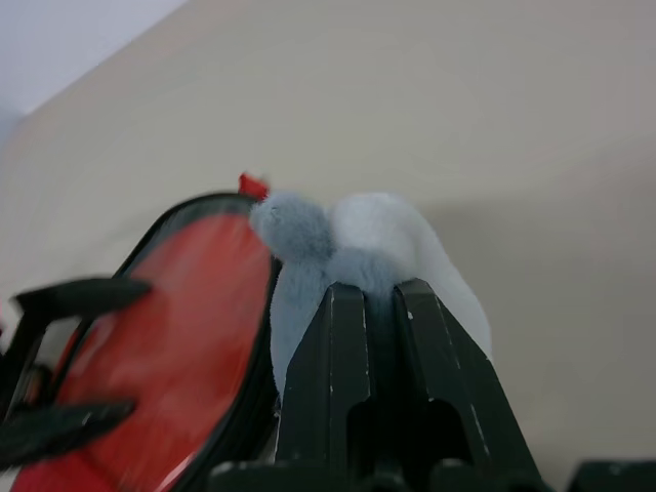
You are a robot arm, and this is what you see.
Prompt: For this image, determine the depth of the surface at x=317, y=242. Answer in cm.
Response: It's roughly 9.9 centimetres from the lens.

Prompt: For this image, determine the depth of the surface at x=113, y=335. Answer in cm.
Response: It's roughly 25.0 centimetres from the lens.

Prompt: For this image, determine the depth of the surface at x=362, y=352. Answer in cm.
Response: It's roughly 6.6 centimetres from the lens.

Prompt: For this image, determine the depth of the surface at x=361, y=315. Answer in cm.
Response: It's roughly 7.3 centimetres from the lens.

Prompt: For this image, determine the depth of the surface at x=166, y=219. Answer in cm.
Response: It's roughly 28.3 centimetres from the lens.

